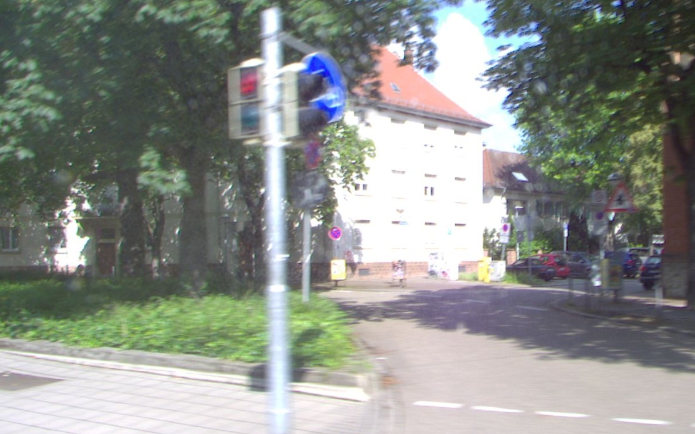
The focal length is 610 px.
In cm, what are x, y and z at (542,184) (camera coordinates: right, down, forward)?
(1522, -249, 4630)

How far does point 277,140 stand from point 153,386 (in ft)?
13.1

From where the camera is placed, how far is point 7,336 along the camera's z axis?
35.7 ft

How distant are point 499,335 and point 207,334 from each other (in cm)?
548

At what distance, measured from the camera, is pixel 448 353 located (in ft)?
30.8

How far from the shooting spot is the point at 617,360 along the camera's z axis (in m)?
8.13

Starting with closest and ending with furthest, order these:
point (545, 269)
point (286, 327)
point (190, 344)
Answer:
1. point (286, 327)
2. point (190, 344)
3. point (545, 269)

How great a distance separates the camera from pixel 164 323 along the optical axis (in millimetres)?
9324

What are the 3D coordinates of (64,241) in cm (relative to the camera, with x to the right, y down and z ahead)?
(-1811, 170, 4295)

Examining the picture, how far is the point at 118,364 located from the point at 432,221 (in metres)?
32.0

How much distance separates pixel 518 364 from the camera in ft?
26.9

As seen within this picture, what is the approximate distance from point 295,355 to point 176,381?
1574 millimetres

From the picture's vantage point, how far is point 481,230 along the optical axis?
4214cm

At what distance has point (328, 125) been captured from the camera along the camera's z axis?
5.09m

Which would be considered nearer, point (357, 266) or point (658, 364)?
point (658, 364)

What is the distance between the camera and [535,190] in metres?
51.5

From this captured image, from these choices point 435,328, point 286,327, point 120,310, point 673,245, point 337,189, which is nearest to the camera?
point 286,327

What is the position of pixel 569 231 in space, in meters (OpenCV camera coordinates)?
(18.80, 1.11, 49.56)

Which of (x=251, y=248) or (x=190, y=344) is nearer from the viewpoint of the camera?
(x=190, y=344)

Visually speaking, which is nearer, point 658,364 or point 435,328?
point 658,364

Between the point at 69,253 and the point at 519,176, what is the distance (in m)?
35.9

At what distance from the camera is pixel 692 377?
268 inches

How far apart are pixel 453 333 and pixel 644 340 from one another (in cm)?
357
